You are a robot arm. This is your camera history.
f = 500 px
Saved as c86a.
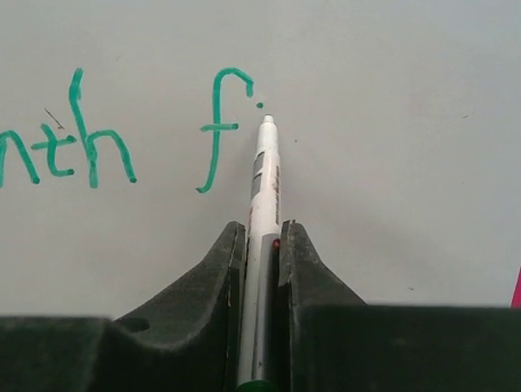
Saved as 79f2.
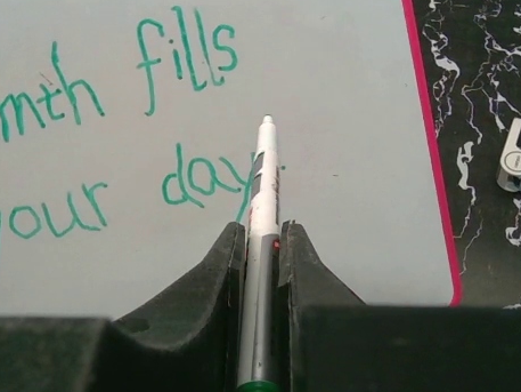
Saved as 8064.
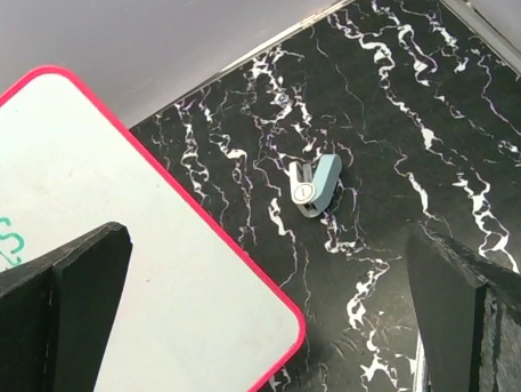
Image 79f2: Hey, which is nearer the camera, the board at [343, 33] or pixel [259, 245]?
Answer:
pixel [259, 245]
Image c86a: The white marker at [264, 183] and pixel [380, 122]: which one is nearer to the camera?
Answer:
the white marker at [264, 183]
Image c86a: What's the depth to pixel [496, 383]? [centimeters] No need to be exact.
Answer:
3 cm
